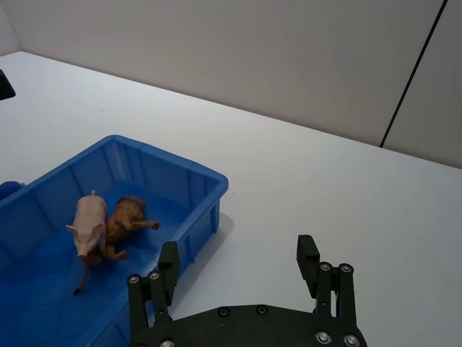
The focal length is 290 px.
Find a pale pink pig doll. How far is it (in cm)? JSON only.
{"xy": [89, 228], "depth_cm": 26.5}
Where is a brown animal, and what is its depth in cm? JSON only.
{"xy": [125, 220], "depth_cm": 30.6}
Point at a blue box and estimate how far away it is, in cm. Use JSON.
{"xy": [182, 191], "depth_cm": 35.3}
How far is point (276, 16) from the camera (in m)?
0.450
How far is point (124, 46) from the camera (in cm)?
63.2
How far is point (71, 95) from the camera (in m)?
0.603
